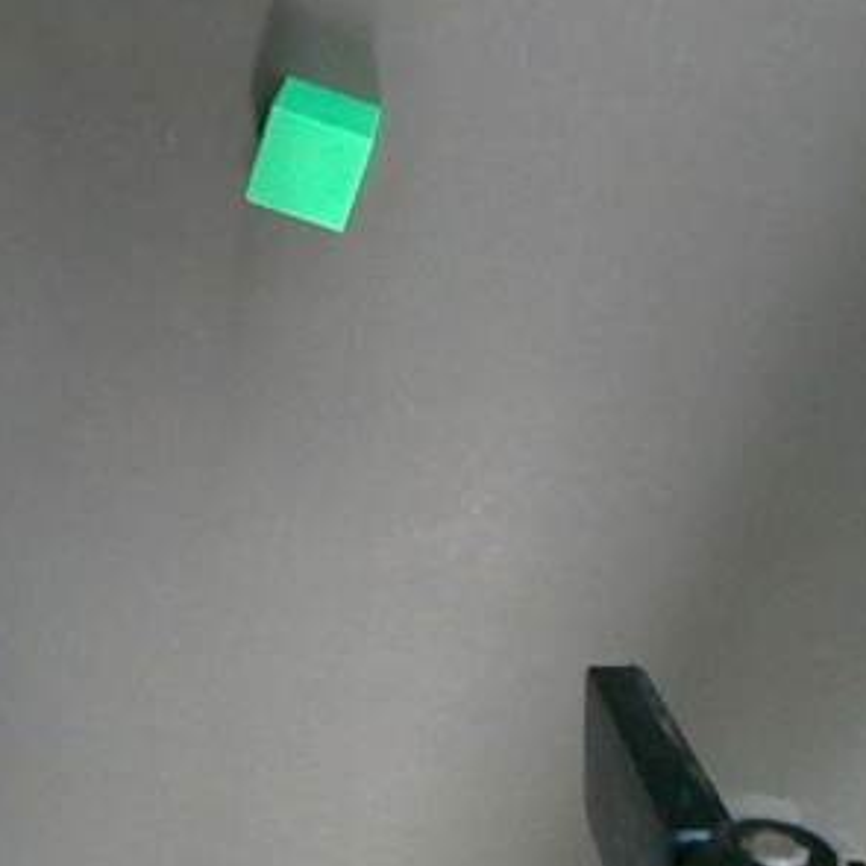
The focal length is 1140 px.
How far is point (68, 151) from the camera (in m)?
0.42
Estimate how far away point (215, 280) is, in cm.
44.0
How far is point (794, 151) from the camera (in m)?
0.39
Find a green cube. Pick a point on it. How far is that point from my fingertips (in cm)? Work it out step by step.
Where the fingertips would meet: at (257, 745), depth ≈ 16.4 cm
Green cube: at (315, 142), depth ≈ 37.5 cm
Ahead = object depth - fingertip depth = 37.5 - 16.4 = 21.1 cm
Right of the fingertips ≈ 0.6 cm
Down from the fingertips ≈ -11.9 cm
Total distance = sqrt(ahead^2 + right^2 + down^2) = sqrt(21.1^2 + 0.6^2 + (-11.9)^2) = 24.2 cm
